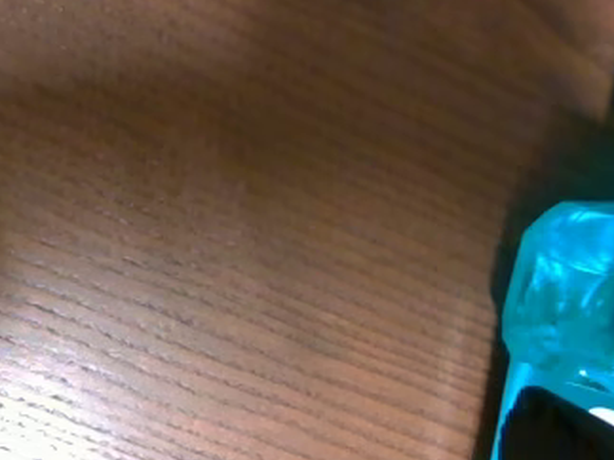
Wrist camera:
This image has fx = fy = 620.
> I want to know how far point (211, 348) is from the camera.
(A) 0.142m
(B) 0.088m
(A)
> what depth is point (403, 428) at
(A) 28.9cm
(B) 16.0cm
(B)
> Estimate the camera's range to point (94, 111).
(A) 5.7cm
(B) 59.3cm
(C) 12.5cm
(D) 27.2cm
(C)
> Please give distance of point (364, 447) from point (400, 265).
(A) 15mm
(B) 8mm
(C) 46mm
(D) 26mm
(C)
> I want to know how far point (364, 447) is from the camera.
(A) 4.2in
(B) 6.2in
(B)
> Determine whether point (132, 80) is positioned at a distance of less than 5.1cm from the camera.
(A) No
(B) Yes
(A)
